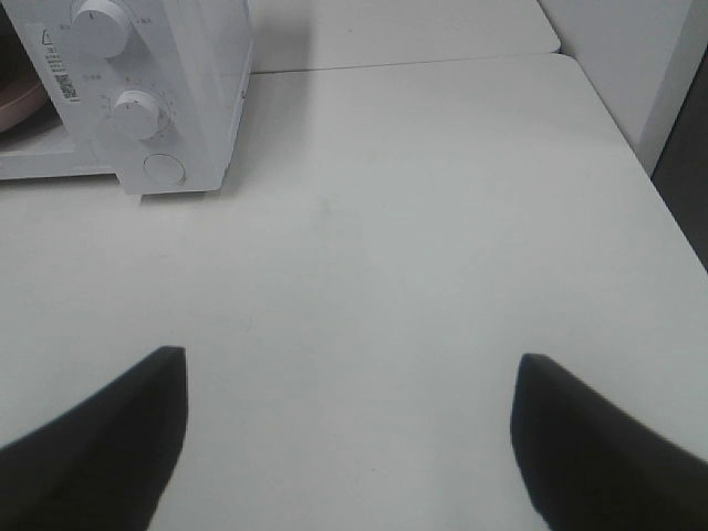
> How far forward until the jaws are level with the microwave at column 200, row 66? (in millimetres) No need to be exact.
401
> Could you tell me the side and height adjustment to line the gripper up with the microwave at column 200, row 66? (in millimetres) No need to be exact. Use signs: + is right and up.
-123, 45
